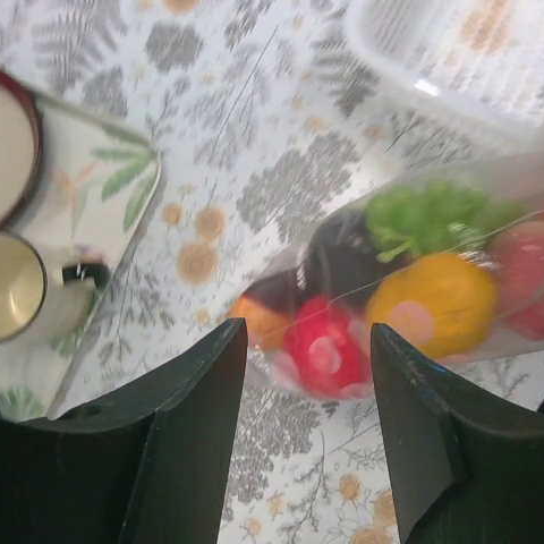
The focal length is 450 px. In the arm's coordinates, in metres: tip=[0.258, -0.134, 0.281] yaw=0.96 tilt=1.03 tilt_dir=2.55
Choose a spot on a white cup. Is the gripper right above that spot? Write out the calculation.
White cup: at (23, 294)
Where the gripper would land: (319, 337)
Offset right in the picture ≈ -0.238 m
Offset up in the picture ≈ 0.032 m
Picture right, in the arm's axes = (cos(yaw), sin(yaw)) = (cos(0.96), sin(0.96)) = (0.574, 0.819)
Picture up, in the arm's axes = (-sin(yaw), cos(yaw)) = (-0.819, 0.574)
Move = offset right · picture right + offset up · picture up = -0.238 · (0.574, 0.819) + 0.032 · (-0.819, 0.574) = (-0.163, -0.177) m
Goal = tip + move = (0.258, -0.134) + (-0.163, -0.177) = (0.095, -0.311) m
Length of the move = √((-0.163)² + (-0.177)²) = 0.241 m
Lined up (within 0.02 m)? 0.241 ≥ 0.02, so no
